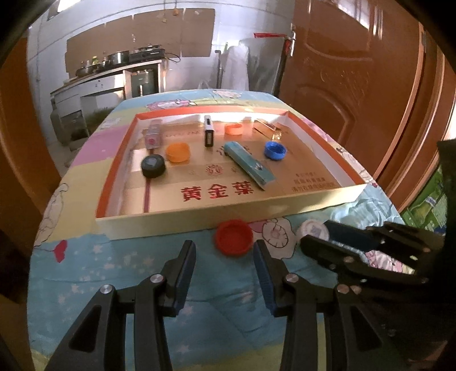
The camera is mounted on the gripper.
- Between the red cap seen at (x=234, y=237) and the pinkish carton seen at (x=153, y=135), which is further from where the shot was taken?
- The pinkish carton, I'd say.
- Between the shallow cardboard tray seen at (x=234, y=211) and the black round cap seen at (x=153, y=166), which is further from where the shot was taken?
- The black round cap, I'd say.
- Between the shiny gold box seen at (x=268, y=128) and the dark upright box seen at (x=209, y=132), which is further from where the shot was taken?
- The shiny gold box, I'd say.
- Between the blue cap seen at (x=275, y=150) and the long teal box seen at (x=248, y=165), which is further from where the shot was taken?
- The blue cap, I'd say.
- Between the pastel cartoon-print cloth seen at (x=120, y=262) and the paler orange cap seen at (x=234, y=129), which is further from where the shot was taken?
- The paler orange cap, I'd say.
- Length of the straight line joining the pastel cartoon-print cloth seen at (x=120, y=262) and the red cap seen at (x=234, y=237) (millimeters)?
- Approximately 100 mm.
